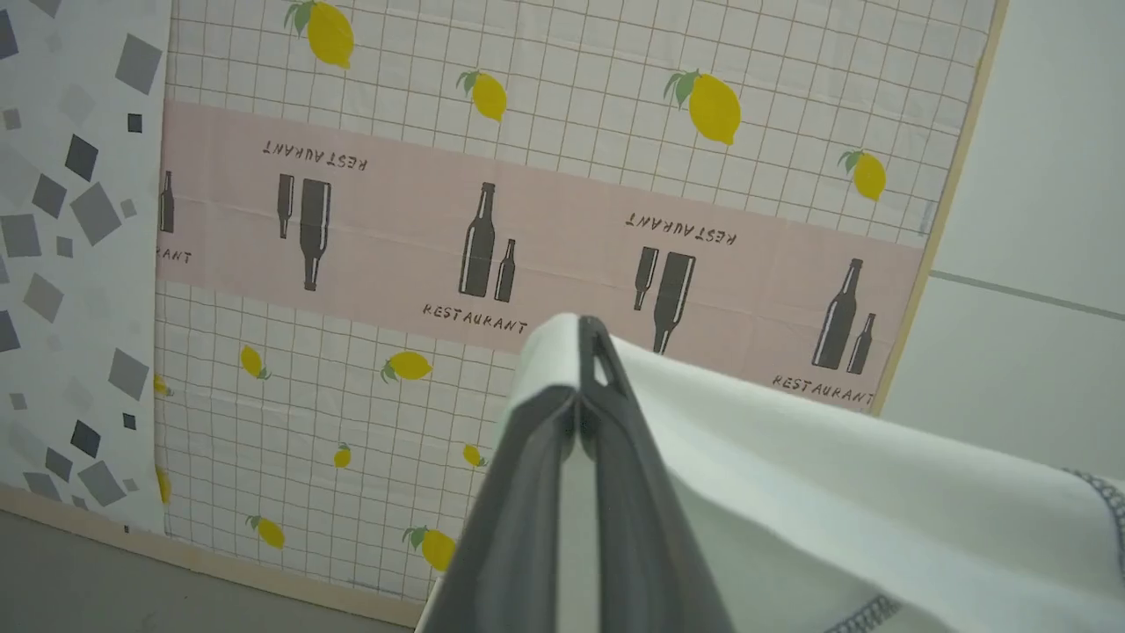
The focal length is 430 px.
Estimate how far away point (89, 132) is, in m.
0.69
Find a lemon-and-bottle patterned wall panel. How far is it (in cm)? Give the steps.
Position in the image: (527, 221)
Endpoints: (158, 300), (905, 300)
Apparent size = 905 - 158 = 747 px
Physical size ≈ 127.3 cm
Distance = focal length × physical size / apparent size = 430 × 127.3 / 747 = 73.3 cm
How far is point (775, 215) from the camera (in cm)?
67.3
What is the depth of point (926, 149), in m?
0.64
